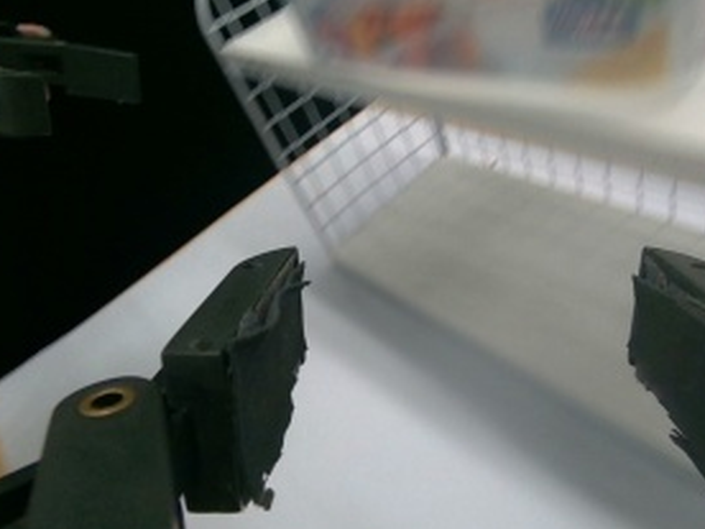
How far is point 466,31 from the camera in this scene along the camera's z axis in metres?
0.219

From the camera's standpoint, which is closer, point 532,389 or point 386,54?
point 386,54

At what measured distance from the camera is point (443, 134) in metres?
0.527

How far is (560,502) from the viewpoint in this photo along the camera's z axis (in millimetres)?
276

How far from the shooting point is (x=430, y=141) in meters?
0.537

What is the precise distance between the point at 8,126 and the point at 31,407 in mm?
348

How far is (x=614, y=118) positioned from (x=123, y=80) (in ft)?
0.761

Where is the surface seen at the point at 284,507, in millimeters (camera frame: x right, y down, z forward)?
(-39, 144, 340)

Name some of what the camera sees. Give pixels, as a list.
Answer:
- basket (341,129)

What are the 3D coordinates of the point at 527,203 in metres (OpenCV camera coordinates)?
(0.141, -0.049, 0.431)

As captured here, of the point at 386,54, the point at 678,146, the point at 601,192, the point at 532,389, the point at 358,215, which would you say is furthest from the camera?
the point at 358,215

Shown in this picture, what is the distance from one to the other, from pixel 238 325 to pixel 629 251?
0.349 meters

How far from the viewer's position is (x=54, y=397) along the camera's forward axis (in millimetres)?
498

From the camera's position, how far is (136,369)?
483mm

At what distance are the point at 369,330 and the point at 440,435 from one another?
0.106 meters

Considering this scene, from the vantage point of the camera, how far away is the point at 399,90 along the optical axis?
25.2cm

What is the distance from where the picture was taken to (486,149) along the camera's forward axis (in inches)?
19.70
